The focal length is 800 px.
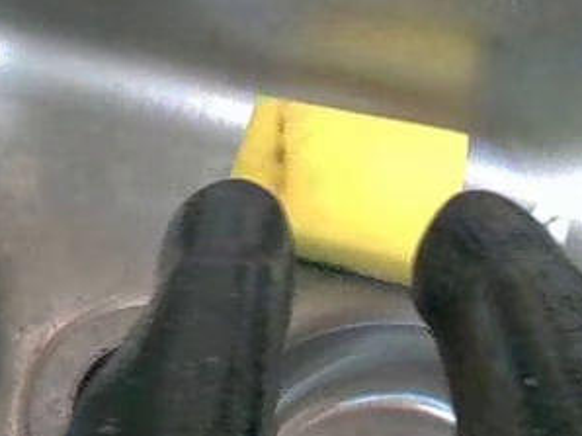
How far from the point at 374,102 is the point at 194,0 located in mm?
87

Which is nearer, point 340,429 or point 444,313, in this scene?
point 444,313

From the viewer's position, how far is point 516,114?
324 mm

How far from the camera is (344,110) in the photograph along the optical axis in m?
0.344

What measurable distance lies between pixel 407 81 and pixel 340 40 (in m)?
0.033

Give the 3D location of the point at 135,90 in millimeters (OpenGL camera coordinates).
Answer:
(-68, 56, -344)

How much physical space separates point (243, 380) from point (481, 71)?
0.894ft

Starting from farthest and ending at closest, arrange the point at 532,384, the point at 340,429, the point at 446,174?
the point at 446,174 → the point at 340,429 → the point at 532,384

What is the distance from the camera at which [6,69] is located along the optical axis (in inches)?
13.38

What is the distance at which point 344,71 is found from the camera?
1.082 feet

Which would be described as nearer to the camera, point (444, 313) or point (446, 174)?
point (444, 313)

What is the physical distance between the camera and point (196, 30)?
13.06 inches

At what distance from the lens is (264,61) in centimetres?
33.5

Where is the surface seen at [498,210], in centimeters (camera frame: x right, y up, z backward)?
(2.5, 0.1, -9.5)

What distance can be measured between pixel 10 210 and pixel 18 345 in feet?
0.197

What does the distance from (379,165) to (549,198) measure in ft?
0.250

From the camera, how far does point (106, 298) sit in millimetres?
299

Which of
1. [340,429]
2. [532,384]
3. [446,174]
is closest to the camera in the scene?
[532,384]

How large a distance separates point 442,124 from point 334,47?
0.190ft

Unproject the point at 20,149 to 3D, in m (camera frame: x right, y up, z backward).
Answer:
(-0.114, 0.029, -0.332)

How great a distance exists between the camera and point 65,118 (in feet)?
1.118

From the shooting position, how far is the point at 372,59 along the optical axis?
32.2 cm

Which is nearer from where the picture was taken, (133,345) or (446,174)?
(133,345)
